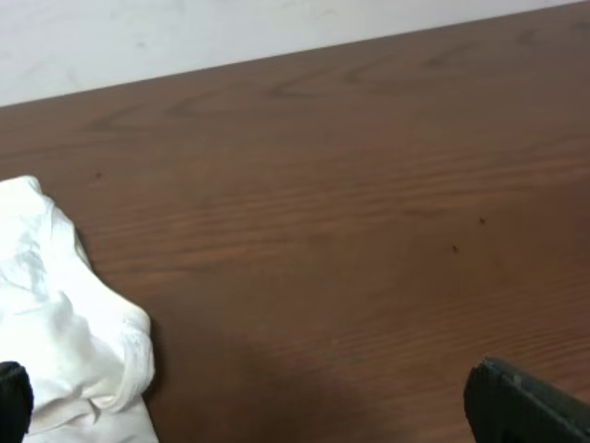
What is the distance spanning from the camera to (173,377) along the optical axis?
259 mm

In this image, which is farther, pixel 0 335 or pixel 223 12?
pixel 223 12

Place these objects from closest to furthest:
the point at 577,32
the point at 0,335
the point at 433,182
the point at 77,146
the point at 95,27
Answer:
the point at 0,335, the point at 433,182, the point at 77,146, the point at 95,27, the point at 577,32

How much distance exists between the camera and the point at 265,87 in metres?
0.54

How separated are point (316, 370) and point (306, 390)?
13 millimetres

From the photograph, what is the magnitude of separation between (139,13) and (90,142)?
0.595 ft

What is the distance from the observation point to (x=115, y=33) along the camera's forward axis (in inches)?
21.12

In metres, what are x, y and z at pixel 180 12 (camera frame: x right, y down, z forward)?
(-0.138, -0.253, 0.547)

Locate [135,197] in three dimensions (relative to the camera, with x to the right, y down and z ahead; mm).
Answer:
(-137, -20, 387)

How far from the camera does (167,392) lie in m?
0.25

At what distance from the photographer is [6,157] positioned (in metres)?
0.45

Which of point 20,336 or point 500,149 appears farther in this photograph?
point 500,149

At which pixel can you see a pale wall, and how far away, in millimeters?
[147,15], 537 millimeters

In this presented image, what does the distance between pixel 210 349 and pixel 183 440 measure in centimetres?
5.5

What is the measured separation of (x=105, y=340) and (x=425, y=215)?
24.4cm

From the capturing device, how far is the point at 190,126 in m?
0.48

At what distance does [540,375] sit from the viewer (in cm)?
26.0

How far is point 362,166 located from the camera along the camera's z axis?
0.41 m
